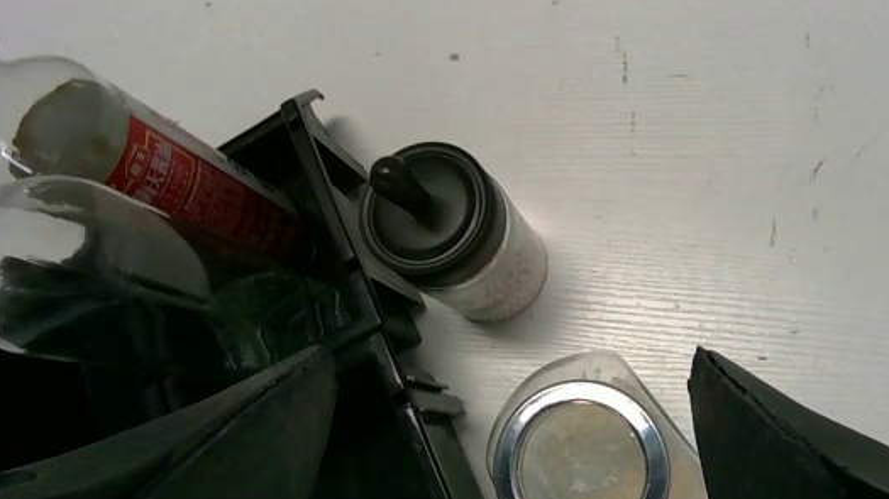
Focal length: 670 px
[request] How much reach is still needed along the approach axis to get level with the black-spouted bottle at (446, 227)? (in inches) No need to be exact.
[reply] 5 in more.
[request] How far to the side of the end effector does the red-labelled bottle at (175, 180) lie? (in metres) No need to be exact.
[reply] Something like 0.14 m to the left.
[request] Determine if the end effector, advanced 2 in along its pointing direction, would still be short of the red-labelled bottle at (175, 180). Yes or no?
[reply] Yes
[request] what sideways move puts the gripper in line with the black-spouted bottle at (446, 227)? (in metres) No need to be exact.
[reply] Roughly 0.03 m to the left.
